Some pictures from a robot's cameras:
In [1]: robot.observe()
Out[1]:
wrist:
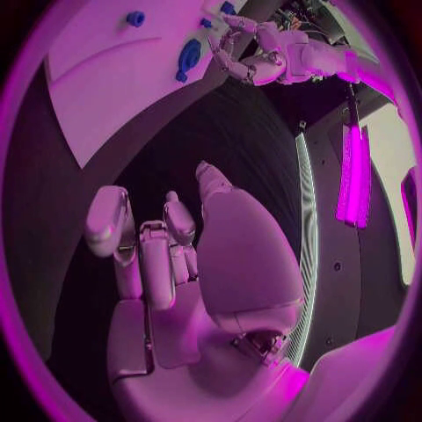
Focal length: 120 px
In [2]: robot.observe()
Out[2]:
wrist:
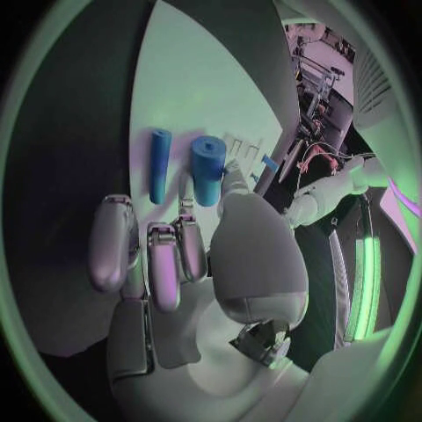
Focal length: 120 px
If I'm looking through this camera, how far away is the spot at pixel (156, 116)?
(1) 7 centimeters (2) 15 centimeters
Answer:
1
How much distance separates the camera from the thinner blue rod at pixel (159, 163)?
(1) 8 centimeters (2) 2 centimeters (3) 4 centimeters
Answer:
1
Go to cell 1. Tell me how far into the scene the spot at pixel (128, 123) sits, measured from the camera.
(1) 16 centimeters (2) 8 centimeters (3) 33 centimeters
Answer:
1
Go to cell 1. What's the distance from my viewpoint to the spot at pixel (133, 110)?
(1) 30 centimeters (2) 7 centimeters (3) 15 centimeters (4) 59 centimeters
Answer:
3
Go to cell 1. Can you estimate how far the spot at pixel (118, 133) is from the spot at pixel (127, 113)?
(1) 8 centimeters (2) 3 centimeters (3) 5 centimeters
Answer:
2
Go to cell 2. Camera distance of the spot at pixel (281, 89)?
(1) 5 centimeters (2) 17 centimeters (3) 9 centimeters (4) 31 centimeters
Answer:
2
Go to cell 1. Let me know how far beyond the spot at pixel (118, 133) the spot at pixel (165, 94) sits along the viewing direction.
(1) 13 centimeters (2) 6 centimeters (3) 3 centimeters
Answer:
2
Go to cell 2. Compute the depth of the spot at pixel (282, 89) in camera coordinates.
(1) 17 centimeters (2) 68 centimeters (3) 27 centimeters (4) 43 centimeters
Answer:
1
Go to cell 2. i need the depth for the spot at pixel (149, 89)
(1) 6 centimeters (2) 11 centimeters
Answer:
1
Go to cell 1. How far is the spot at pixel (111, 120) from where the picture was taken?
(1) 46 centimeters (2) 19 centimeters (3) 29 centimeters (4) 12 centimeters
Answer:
4
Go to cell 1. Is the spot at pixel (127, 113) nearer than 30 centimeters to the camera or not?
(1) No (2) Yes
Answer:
2
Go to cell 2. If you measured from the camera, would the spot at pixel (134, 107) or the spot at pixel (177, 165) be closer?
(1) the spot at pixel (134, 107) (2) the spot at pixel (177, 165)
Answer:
1
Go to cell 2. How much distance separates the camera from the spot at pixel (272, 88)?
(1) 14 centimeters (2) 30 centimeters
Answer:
1
